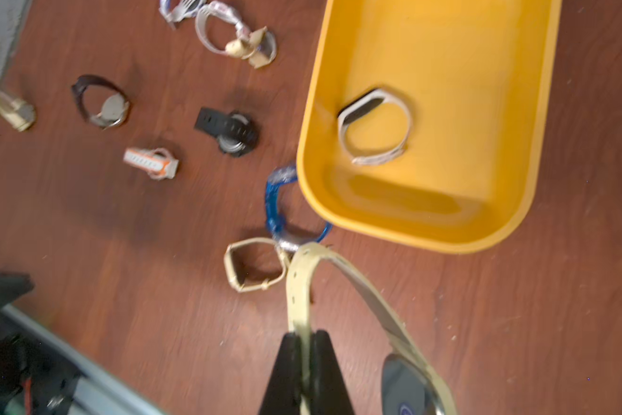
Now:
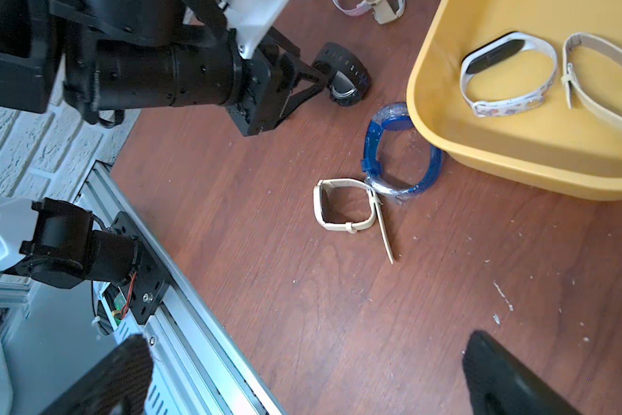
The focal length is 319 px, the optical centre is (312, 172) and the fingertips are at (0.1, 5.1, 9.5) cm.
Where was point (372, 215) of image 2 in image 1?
[284, 270]
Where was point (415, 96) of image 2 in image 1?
[304, 168]
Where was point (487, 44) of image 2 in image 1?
[355, 101]
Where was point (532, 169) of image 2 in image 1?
[401, 237]
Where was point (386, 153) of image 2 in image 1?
[285, 204]
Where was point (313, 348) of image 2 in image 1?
[253, 399]
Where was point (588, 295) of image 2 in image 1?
[451, 305]
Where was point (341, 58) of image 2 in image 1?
[225, 124]
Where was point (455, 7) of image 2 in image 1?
[327, 65]
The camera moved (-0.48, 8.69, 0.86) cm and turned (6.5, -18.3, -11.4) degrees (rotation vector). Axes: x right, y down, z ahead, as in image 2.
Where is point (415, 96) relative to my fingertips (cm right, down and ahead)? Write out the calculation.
Same point in image 1: (304, 168)
Lens distortion: small
Without the rotation = (304, 168) rotated by (-6.5, 18.3, 11.4) degrees = (406, 214)
Shift in y = 214 - 96 = 118 px
Pixels from centre = 214 - 172 = 42 px
Depth = (focal length × move down - pixels from centre × move ahead) / shift = (319 × 8.69 - 42 × 0.86) / 118 = (2772.11 - 36.12) / 118 = 2735.99 / 118 = 23.2 cm
Right of the camera ≈ 7.5 cm
Down from the camera ≈ -5.1 cm
From the fingertips = (right, down, depth) - fingertips = (7.5, -5.1, 23.2) - (0.1, 5.1, 9.5) = (7.4, -10.2, 13.7) cm
If I closed now, would that point be between the fingertips? no
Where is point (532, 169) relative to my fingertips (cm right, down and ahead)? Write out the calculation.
Same point in image 1: (401, 237)
Lens distortion: small
Without the rotation = (401, 237) rotated by (-6.5, 18.3, 11.4) degrees = (509, 320)
Shift in y = 320 - 169 = 151 px
Pixels from centre = 320 - 172 = 148 px
Depth = (focal length × move down - pixels from centre × move ahead) / shift = (319 × 8.69 - 148 × 0.86) / 151 = (2772.11 - 127.28) / 151 = 2644.83 / 151 = 17.5 cm
Right of the camera = (x - centre x) × depth / focal length = (532 - 312) × 17.5 / 319 = 12.1 cm
Down from the camera = (y - centre y) × depth / focal length = (169 - 172) × 17.5 / 319 = -0.2 cm
From the fingertips = (right, down, depth) - fingertips = (12.1, -0.2, 17.5) - (0.1, 5.1, 9.5) = (12.0, -5.3, 8.0) cm
If I closed now, would that point be between the fingertips? no
